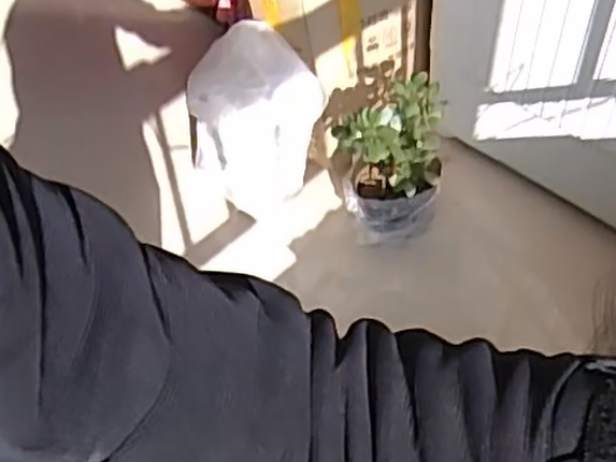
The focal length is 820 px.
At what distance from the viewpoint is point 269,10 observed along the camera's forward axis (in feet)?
5.28

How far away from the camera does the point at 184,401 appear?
0.26m

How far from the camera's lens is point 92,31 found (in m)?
2.24

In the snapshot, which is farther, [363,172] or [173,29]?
[173,29]

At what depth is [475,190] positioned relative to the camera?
1801mm

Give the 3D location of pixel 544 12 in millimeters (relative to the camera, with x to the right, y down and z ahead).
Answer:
(429, -397, 1475)

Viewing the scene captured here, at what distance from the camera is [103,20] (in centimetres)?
222.0

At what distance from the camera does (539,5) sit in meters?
1.48

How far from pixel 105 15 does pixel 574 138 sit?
1.32 meters

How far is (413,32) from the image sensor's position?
172.8cm

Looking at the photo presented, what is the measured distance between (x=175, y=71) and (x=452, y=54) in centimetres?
71.6

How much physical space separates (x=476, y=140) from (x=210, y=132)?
596 mm

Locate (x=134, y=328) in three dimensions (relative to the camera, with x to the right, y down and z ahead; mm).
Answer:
(-51, 29, 241)

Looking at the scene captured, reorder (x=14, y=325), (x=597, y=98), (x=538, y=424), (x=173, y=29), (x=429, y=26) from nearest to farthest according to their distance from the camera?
(x=14, y=325) → (x=538, y=424) → (x=597, y=98) → (x=429, y=26) → (x=173, y=29)

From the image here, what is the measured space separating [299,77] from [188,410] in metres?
1.34

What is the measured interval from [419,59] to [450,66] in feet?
0.28

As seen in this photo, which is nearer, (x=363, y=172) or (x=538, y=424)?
(x=538, y=424)

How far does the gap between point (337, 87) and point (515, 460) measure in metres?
1.51

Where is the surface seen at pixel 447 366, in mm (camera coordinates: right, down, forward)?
(48, 46, 278)

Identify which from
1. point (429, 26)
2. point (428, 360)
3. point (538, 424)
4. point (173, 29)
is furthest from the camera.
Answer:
point (173, 29)

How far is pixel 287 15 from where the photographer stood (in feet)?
5.21

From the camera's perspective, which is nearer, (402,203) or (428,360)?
(428,360)

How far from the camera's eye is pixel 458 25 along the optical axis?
1652 mm
